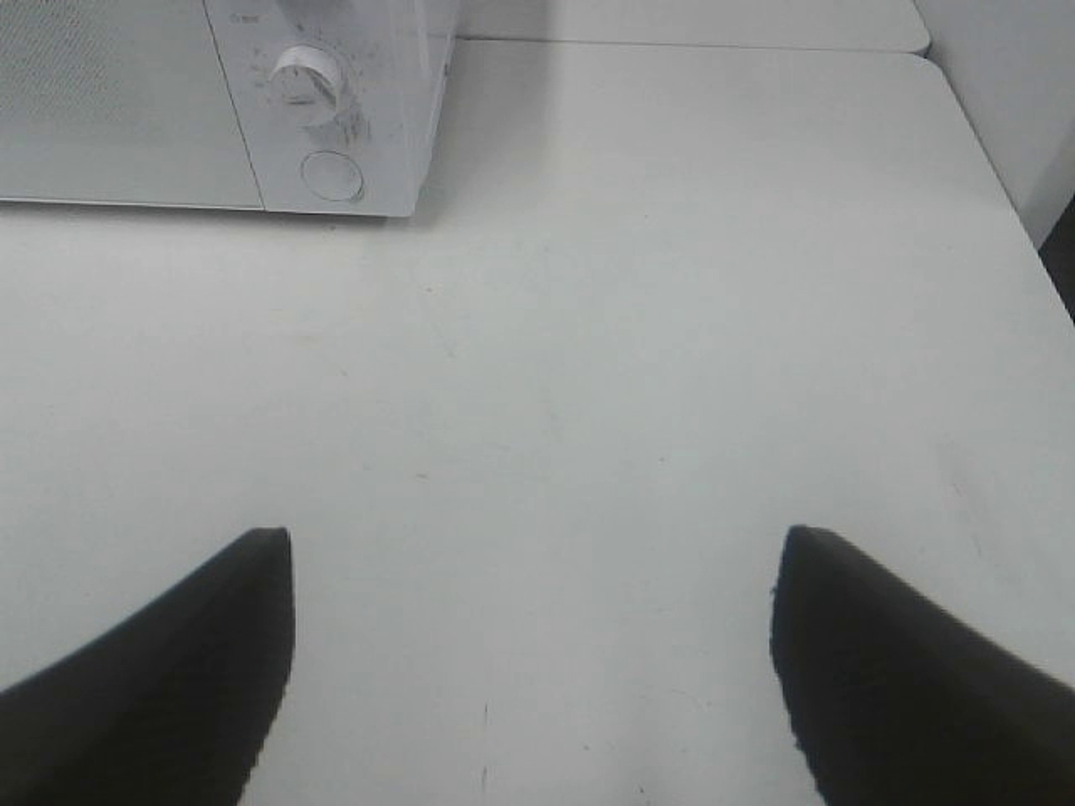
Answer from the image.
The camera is 36 cm above the table.
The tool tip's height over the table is 25 cm.
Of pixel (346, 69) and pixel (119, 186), pixel (346, 69) is higher.
